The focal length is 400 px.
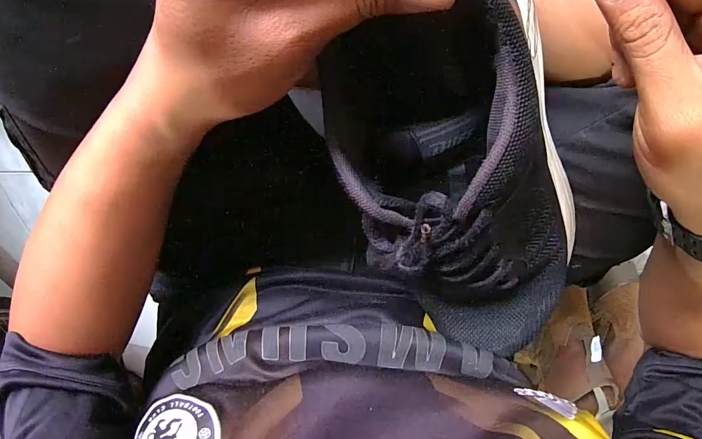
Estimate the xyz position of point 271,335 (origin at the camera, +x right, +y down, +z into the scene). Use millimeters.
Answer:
(-50, 72, 232)

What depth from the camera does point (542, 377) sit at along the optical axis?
53.5cm

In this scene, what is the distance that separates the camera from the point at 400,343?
0.24m

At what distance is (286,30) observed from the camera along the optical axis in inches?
4.43

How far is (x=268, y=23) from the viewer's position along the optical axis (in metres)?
0.11

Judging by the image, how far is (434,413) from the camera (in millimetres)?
177

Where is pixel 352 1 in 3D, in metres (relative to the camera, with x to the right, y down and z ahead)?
(-0.002, -0.070, 0.115)

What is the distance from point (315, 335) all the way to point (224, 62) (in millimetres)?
170

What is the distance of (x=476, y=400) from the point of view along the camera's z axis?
182mm

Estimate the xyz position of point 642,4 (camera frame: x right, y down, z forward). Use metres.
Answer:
(0.088, -0.064, 0.083)

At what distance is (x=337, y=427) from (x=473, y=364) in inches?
4.34

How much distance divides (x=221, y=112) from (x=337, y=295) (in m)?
0.16

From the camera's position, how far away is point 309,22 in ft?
0.38

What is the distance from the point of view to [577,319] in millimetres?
502

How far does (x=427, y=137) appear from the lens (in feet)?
0.58
